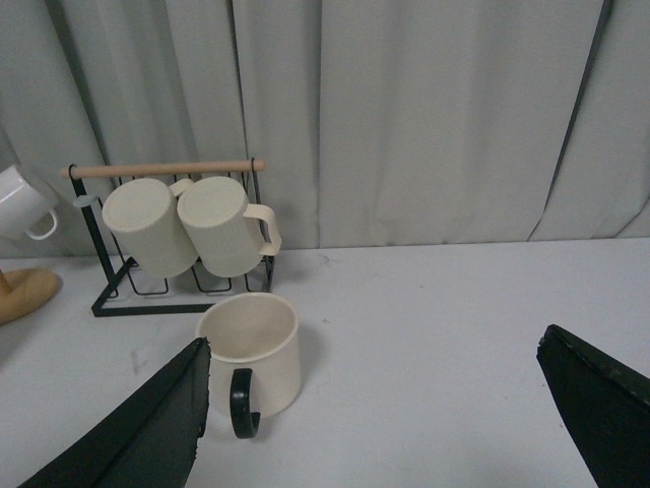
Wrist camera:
- distance from camera to the surface at (409,284): 56 cm
- depth at the surface at (567,353): 9 cm
- farther from viewpoint the surface at (108,182) vs the surface at (154,427): the surface at (108,182)
- the surface at (294,404) vs the surface at (329,190) farther: the surface at (329,190)
